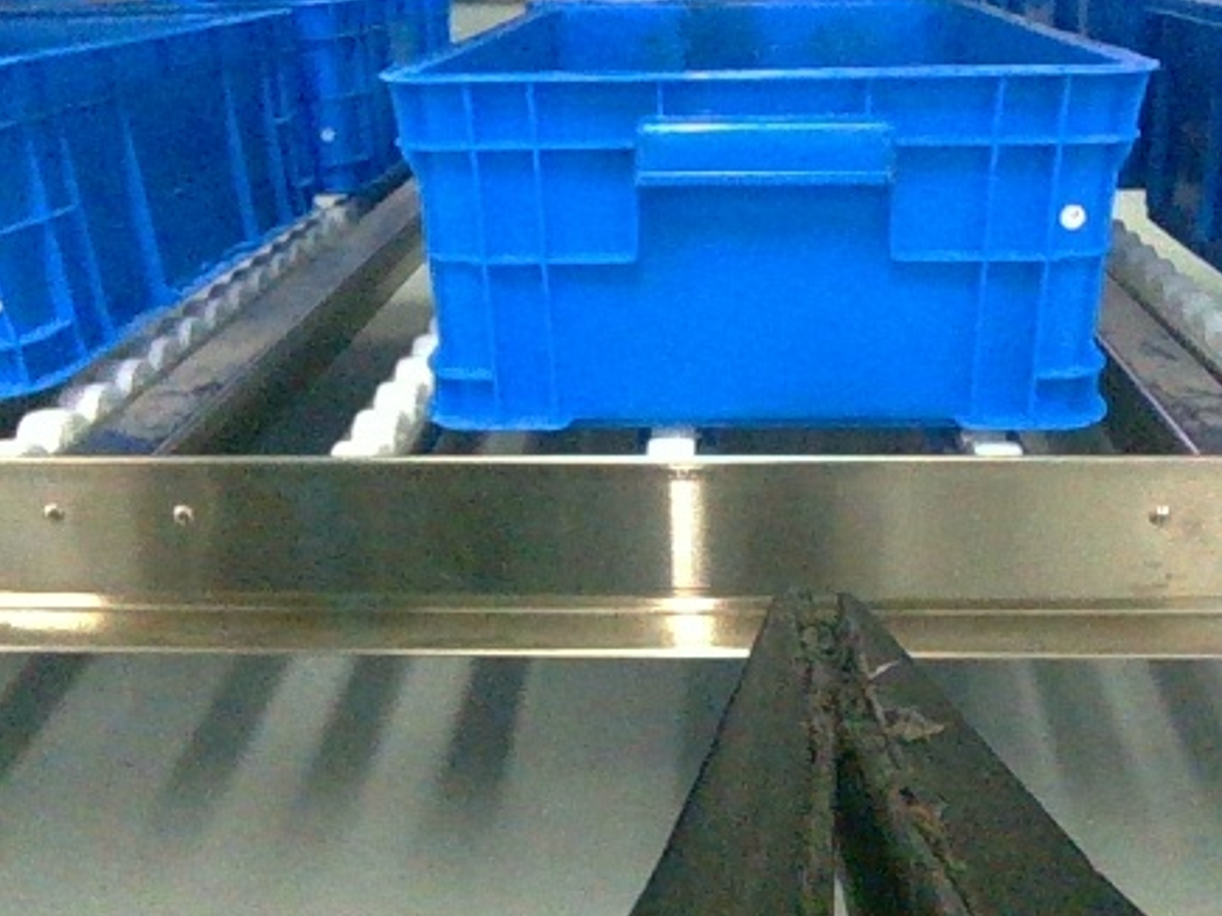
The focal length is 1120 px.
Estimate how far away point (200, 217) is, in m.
0.740
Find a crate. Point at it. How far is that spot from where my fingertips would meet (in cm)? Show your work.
Where the fingertips would meet: at (791, 661), depth ≈ 10.1 cm
Crate: at (765, 203), depth ≈ 46.2 cm
Forward = object depth - fingertip depth = 46.2 - 10.1 = 36.1 cm
Right of the fingertips ≈ 2.1 cm
Down from the fingertips ≈ -10.8 cm
Distance = √(forward² + right² + down²) = √(36.1² + 2.1² + (-10.8)²) = 37.7 cm
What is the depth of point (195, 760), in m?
0.800
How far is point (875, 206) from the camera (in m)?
0.462
